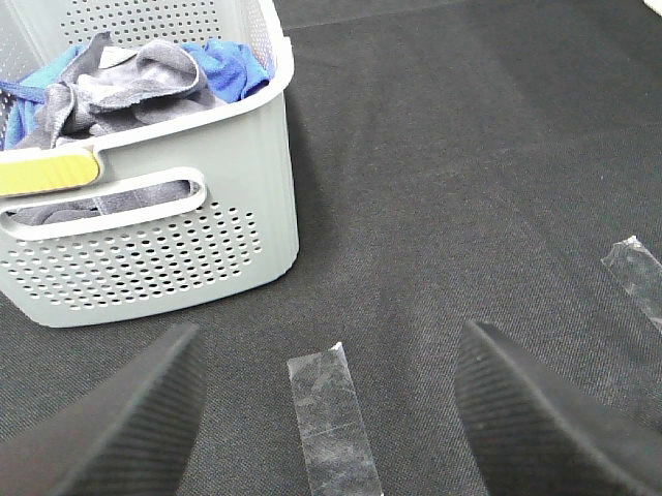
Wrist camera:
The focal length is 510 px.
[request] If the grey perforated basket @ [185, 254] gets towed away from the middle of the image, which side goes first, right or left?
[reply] left
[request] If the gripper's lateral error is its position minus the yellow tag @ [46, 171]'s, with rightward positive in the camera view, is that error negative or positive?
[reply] positive
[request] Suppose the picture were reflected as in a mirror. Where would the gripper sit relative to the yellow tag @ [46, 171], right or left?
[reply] left
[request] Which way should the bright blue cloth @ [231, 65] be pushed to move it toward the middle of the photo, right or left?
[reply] right
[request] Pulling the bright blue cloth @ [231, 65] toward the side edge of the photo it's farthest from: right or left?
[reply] right
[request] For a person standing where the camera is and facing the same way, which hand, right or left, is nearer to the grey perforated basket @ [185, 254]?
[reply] left
